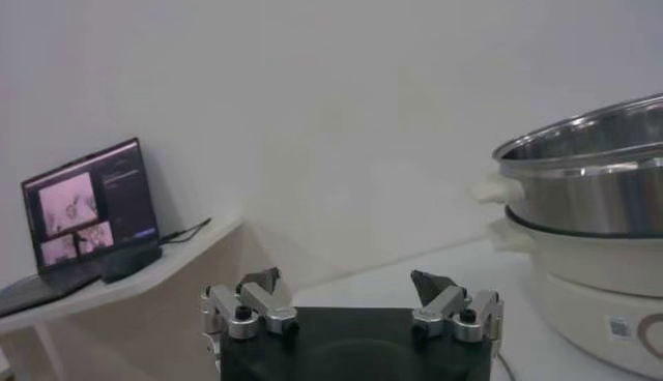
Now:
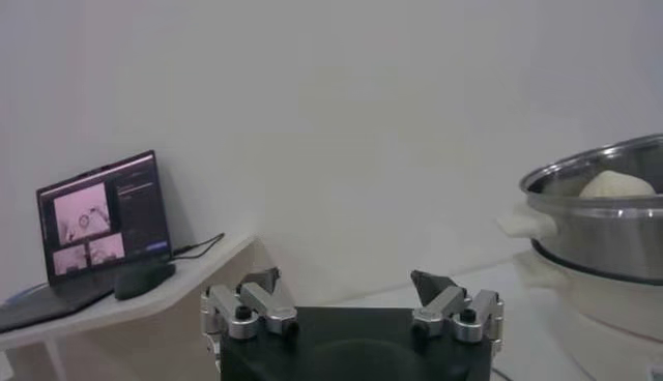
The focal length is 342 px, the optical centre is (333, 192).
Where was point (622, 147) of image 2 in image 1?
[589, 117]
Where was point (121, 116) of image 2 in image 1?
[103, 104]
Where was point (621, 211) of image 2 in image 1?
[583, 170]
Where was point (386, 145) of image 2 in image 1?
[369, 125]
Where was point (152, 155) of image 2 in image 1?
[136, 142]
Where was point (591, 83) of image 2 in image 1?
[567, 57]
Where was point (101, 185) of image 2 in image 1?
[86, 175]
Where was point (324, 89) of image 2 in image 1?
[306, 70]
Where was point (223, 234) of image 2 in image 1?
[210, 219]
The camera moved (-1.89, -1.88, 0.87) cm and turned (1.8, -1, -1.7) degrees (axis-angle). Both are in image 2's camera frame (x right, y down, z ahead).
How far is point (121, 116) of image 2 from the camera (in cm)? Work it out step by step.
Match in image 1: (103, 104)
Lens distortion: small
Without the rotation = (103, 104) rotated by (-1.8, 1, 1.7) degrees = (116, 110)
Parallax in y = 110 − 116 = -6 px, too small to triangulate
Estimated depth ≈ 83.9 cm
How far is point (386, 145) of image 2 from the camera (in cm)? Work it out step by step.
Match in image 1: (369, 125)
Lens distortion: small
Without the rotation = (369, 125) rotated by (-1.8, 1, 1.7) degrees = (377, 137)
Parallax in x = 377 − 386 = -9 px, too small to triangulate
Estimated depth ≈ 72.7 cm
